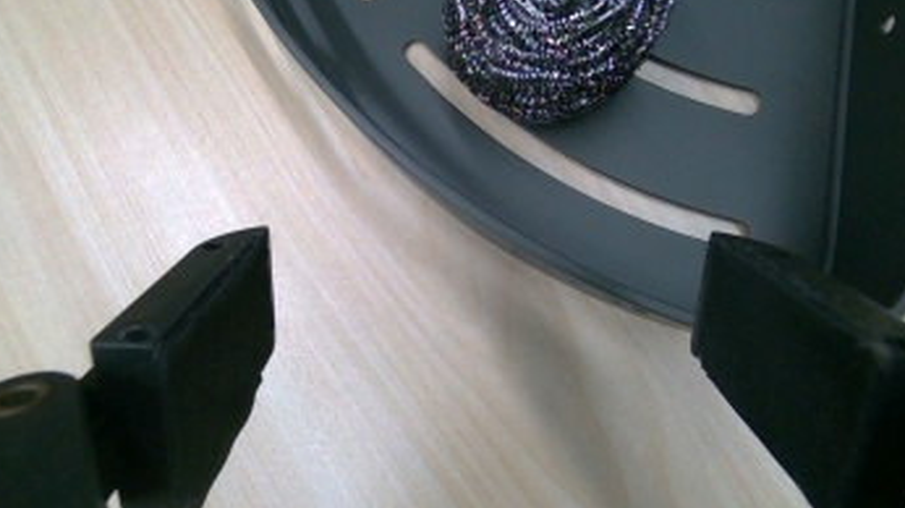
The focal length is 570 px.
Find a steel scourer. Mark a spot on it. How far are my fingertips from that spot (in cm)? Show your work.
Where the fingertips would meet: at (473, 250), depth ≈ 11.2 cm
Steel scourer: at (555, 9), depth ≈ 13.9 cm
Ahead = object depth − fingertip depth = 13.9 − 11.2 = 2.7 cm
Right of the fingertips ≈ 2.3 cm
Down from the fingertips ≈ -5.7 cm
Total distance = √(ahead² + right² + down²) = √(2.7² + 2.3² + (-5.7)²) = 6.7 cm
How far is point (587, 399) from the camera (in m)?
0.166
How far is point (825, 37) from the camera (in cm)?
17.0
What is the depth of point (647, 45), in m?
0.143
